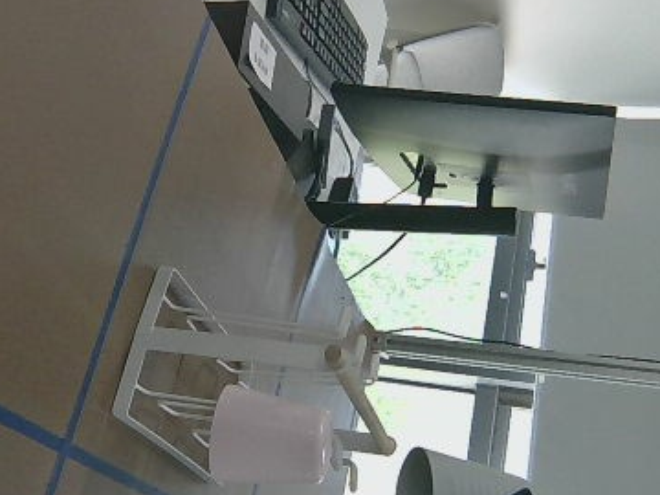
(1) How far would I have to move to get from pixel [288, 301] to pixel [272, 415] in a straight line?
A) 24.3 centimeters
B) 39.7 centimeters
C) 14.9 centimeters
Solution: B
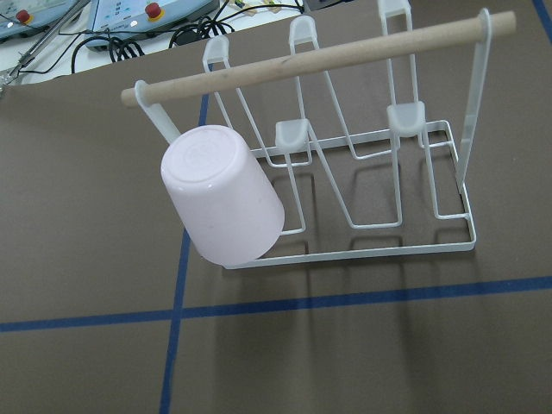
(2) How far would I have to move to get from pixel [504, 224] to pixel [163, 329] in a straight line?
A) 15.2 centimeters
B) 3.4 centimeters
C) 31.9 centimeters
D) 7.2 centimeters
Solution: C
